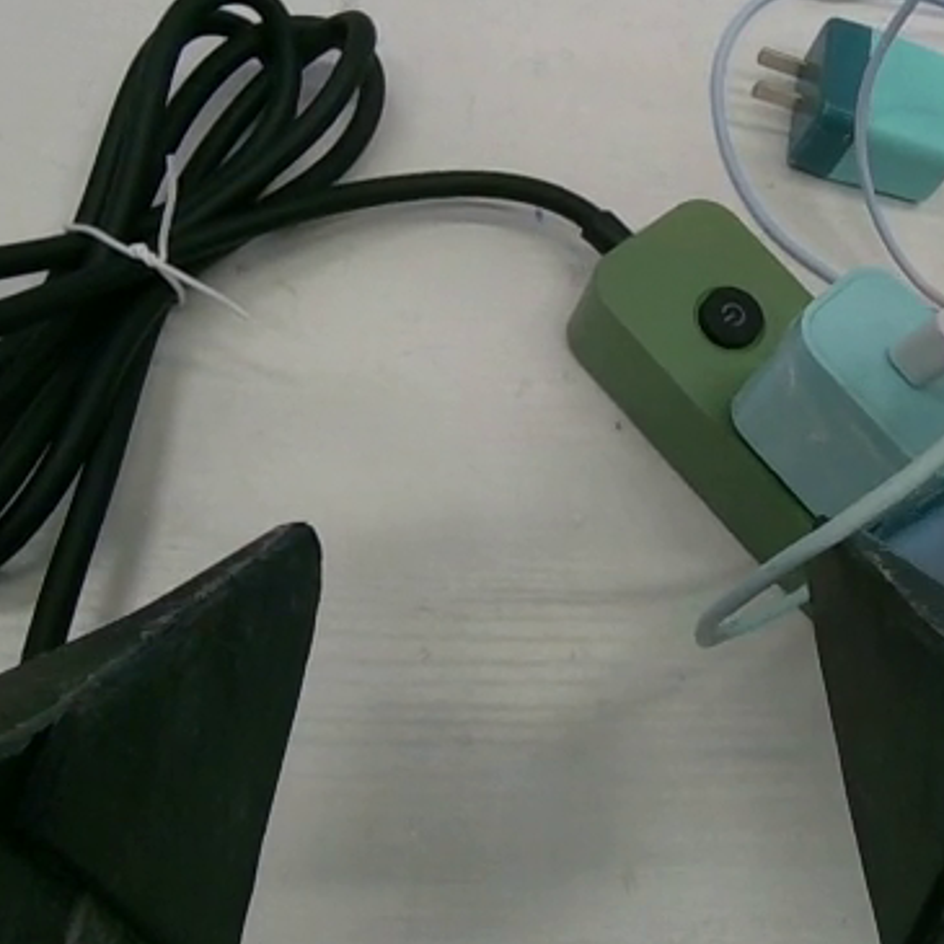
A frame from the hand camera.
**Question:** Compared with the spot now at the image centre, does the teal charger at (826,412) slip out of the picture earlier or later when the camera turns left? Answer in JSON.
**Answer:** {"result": "earlier"}

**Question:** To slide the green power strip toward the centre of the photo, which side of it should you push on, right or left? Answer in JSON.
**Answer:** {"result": "right"}

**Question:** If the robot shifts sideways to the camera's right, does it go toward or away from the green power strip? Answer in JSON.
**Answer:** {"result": "toward"}

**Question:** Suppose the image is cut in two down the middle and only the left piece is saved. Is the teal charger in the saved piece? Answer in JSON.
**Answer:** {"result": "no"}

